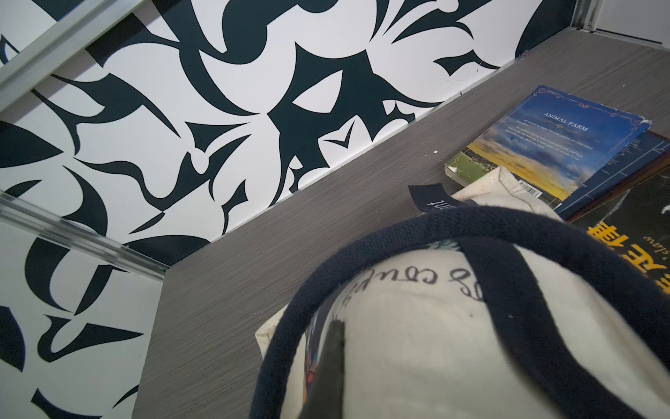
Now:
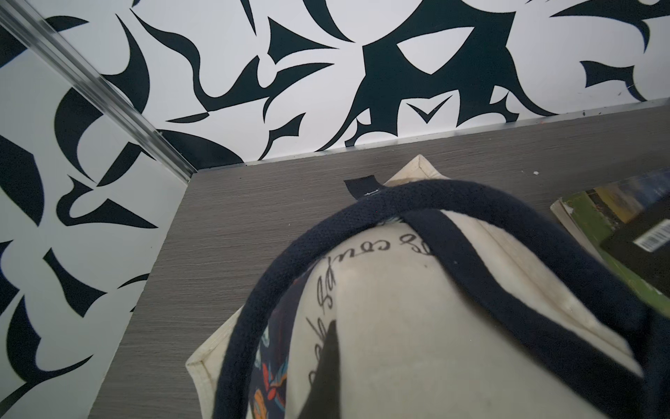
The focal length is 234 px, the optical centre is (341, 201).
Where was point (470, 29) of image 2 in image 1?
[340, 72]
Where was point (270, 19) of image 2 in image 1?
[187, 122]
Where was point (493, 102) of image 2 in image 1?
[389, 112]
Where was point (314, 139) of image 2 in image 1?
[263, 197]
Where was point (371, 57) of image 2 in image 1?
[278, 118]
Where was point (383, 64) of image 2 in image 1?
[289, 119]
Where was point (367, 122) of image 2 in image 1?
[299, 166]
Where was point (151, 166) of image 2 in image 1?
[125, 278]
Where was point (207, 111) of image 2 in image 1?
[162, 211]
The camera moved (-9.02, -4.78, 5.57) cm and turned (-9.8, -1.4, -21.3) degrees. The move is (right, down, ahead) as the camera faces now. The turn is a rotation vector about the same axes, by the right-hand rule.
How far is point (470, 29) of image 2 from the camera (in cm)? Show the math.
In image 1: (340, 72)
Lens distortion: small, but non-square pixels can throw off triangulation
Depth ≈ 36.6 cm
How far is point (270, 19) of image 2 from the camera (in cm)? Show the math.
In image 1: (187, 122)
Lens distortion: small, but non-square pixels can throw off triangulation
Depth ≈ 36.0 cm
